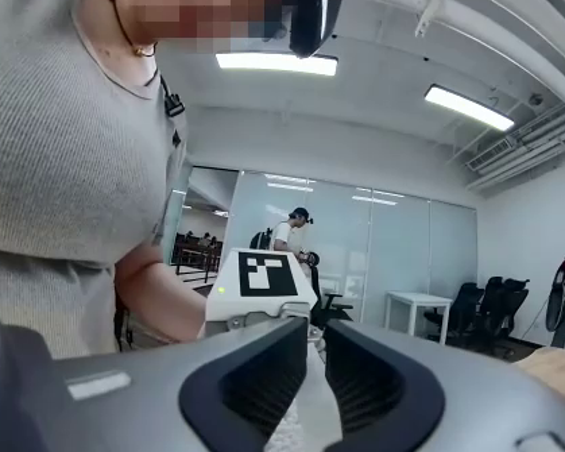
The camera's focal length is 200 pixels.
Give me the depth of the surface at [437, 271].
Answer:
107.8 inches
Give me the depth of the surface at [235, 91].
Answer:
116.3 inches
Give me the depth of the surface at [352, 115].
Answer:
115.2 inches
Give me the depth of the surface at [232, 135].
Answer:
135.2 inches
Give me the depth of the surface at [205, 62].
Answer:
95.9 inches
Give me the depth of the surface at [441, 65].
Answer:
59.7 inches
